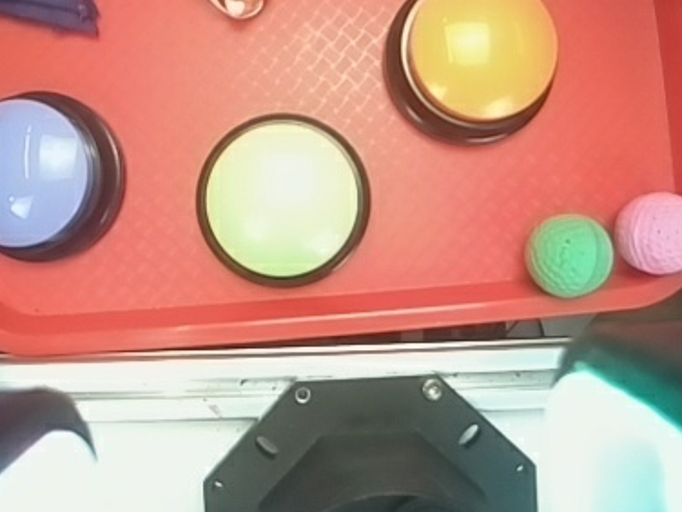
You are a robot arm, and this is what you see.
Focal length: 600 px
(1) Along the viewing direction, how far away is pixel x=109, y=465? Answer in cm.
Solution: 30.9 centimeters
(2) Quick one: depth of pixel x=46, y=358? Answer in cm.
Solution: 30.6 centimeters
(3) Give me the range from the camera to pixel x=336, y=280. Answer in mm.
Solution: 306 millimeters
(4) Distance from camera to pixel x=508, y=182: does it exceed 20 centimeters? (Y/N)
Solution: Y
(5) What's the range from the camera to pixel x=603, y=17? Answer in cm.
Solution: 31.1 centimeters
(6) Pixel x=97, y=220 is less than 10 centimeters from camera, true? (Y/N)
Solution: N
